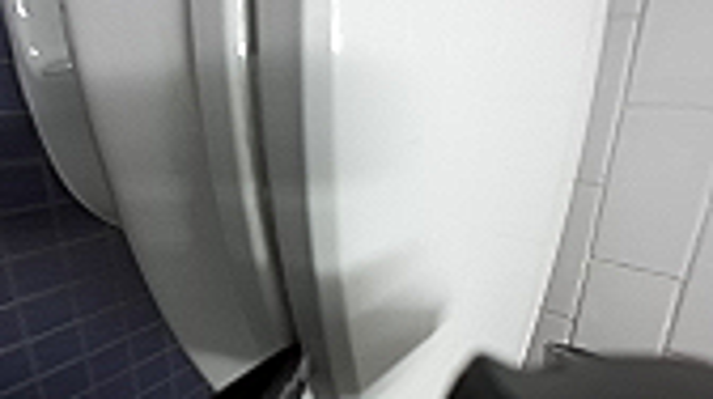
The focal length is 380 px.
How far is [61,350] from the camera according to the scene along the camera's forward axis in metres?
0.464

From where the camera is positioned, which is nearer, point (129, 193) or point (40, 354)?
point (129, 193)

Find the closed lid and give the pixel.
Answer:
[426, 184]

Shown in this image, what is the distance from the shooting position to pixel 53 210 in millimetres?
433

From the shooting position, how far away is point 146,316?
1.773ft

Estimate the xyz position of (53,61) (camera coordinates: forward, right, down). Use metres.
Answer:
(0.375, -0.296, -0.148)

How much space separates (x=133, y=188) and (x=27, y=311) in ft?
1.451

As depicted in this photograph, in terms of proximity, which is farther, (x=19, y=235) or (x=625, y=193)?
(x=625, y=193)

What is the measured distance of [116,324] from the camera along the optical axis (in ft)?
1.673

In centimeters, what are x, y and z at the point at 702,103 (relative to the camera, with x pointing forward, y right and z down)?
(41.7, 38.8, -11.7)

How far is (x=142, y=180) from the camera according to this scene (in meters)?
0.124

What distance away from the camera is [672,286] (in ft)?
1.528

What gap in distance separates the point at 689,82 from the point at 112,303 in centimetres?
75.2

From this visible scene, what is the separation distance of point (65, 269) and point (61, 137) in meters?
0.164

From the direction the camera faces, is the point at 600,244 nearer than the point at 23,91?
No

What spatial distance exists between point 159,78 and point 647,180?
1.794 ft

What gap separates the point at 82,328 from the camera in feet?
1.571

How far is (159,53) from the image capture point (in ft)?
0.340
